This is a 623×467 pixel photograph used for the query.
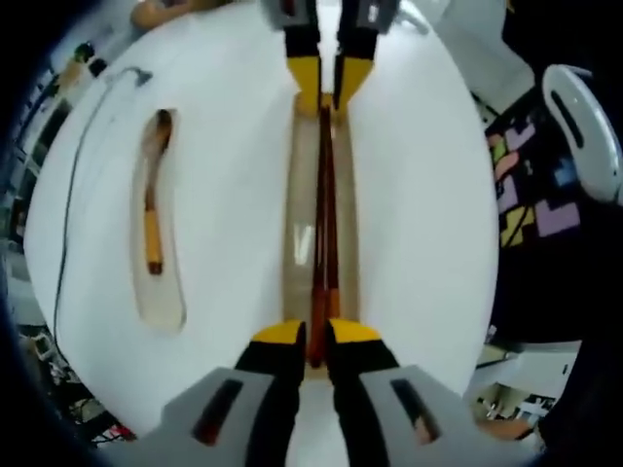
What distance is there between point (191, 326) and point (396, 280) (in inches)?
6.70

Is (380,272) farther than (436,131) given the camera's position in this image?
No

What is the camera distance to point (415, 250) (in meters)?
0.16

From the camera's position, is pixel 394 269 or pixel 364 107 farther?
pixel 364 107

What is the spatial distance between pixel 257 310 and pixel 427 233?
6.13 inches

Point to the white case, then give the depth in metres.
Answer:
(163, 300), 0.129 metres

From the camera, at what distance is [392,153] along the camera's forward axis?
179mm

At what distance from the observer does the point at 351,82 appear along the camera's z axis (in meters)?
0.11

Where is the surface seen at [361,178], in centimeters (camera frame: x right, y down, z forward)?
(3.8, -4.6, 16.8)

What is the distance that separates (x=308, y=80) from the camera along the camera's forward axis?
105mm

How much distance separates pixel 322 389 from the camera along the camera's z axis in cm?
12.6

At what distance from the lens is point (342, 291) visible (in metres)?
0.14

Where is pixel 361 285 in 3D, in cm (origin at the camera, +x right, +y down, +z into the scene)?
(3.4, 4.1, 14.8)

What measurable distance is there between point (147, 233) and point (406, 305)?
0.23 meters

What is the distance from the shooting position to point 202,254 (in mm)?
142

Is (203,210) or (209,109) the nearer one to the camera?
(203,210)

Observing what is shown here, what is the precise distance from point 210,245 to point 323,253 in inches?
3.46

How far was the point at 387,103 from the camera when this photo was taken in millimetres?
197
